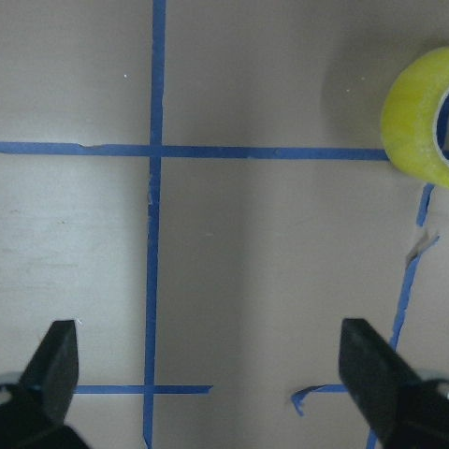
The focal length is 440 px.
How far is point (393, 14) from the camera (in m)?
0.337
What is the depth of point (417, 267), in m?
0.403
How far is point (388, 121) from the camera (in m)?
0.346
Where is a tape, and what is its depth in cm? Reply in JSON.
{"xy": [416, 97], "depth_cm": 31.6}
